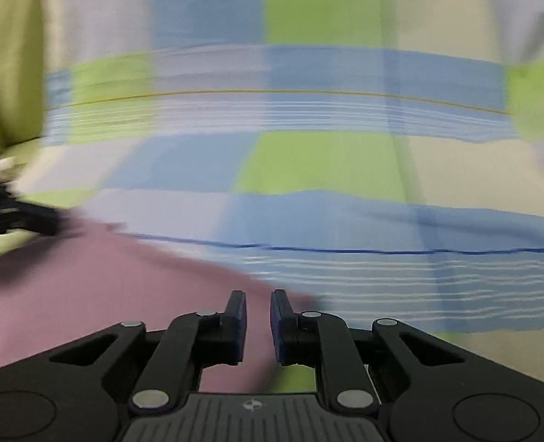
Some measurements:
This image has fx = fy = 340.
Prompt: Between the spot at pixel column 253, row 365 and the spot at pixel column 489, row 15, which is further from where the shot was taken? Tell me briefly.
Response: I'd go with the spot at pixel column 489, row 15.

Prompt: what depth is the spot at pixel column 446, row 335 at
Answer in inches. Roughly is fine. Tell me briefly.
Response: Maybe 7 inches.

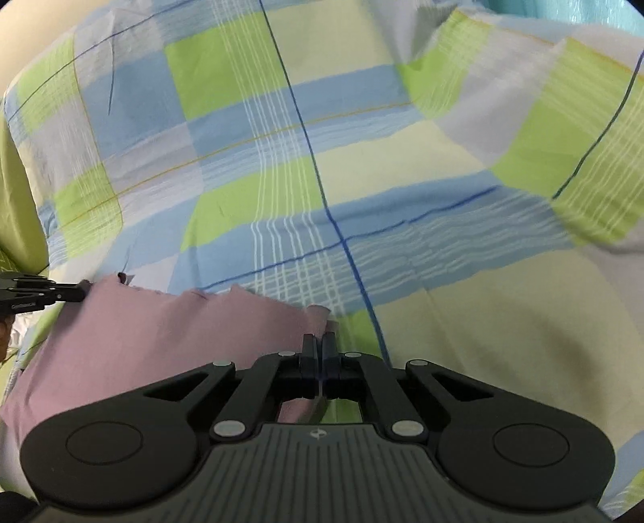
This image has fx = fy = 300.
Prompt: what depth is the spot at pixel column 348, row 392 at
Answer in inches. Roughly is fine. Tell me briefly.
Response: Maybe 4 inches.

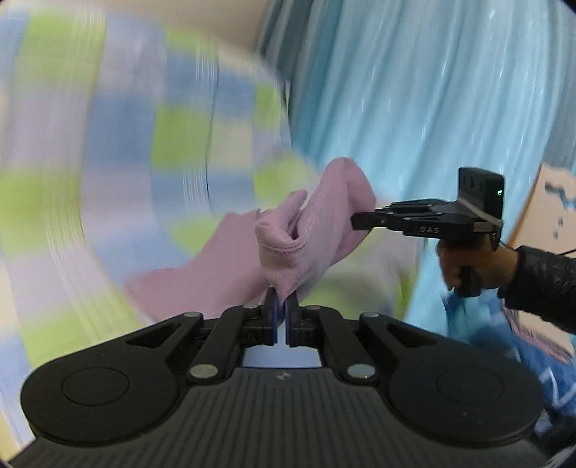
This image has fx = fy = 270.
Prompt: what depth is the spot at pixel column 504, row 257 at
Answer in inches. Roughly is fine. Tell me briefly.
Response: Maybe 11 inches.

